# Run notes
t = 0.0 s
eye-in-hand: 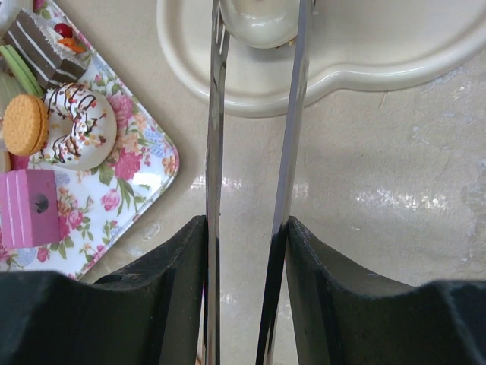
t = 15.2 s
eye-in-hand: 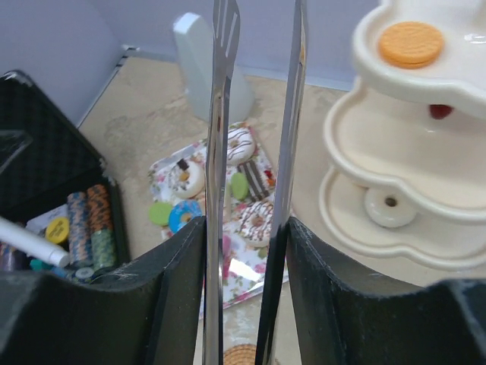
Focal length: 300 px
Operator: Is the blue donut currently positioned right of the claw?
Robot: No
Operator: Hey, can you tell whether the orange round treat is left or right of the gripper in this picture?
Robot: Right
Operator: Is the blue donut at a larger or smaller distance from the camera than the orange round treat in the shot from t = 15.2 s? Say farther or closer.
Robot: Farther
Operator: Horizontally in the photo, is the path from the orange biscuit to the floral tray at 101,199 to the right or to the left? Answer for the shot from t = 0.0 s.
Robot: Right
